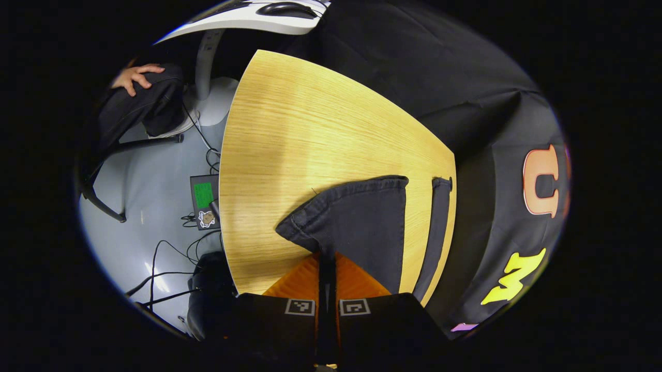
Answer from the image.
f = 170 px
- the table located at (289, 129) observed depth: 133 millimeters
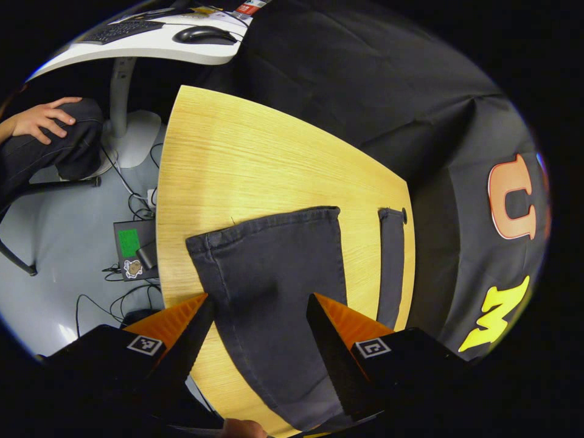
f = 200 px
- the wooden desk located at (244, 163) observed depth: 186 millimeters
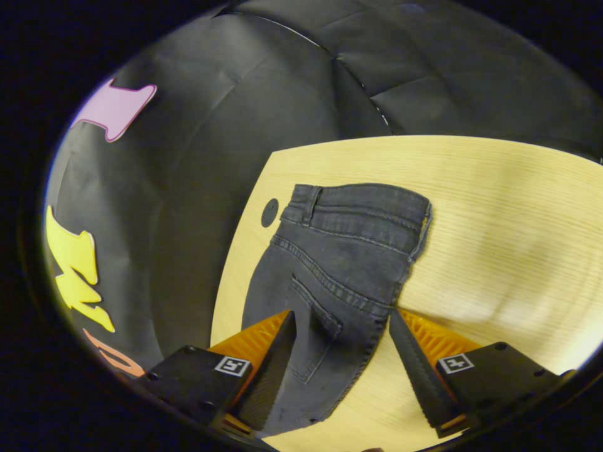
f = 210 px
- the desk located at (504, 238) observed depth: 77 millimeters
